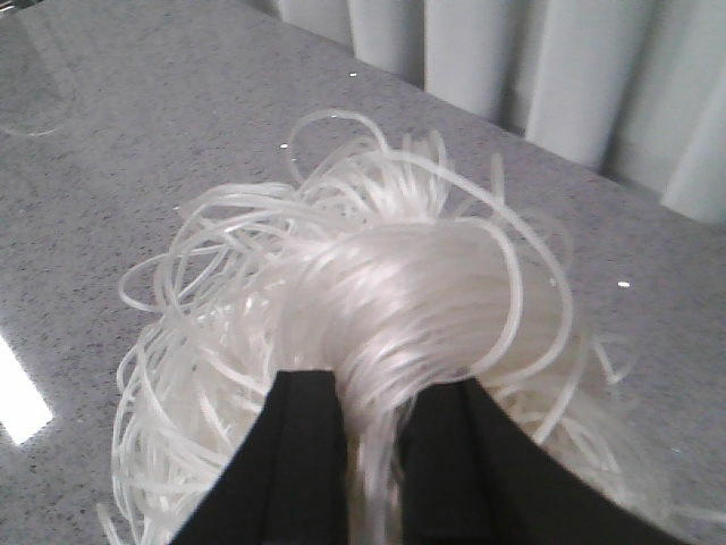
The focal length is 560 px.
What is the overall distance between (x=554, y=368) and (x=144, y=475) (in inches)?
4.79

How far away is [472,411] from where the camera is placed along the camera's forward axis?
9.1 centimetres

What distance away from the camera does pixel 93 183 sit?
0.571 m

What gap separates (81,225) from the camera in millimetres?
533

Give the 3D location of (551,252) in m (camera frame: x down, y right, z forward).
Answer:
(-0.006, 0.161, 0.469)

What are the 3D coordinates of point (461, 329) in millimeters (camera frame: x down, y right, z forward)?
(14, 20, 112)

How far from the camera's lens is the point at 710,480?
0.347 m

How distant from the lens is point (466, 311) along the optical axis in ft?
0.375

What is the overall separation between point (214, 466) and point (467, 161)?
45.5 centimetres

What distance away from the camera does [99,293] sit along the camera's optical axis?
1.570ft

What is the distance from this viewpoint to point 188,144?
0.597 meters

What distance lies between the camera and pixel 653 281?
17.43 inches

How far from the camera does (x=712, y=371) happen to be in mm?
392

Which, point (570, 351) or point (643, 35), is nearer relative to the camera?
point (570, 351)

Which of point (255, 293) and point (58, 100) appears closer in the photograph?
point (255, 293)

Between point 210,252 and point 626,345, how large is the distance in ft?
1.116

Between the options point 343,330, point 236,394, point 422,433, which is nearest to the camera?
point 422,433

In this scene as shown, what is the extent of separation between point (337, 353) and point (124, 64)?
0.718 m

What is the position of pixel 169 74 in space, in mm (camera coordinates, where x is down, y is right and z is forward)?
(-226, -232, 689)

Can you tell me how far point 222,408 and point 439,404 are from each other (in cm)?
6.8

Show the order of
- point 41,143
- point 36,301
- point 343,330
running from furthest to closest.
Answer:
point 41,143, point 36,301, point 343,330

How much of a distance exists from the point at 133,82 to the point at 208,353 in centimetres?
63.3

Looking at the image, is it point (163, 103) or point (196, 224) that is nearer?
point (196, 224)
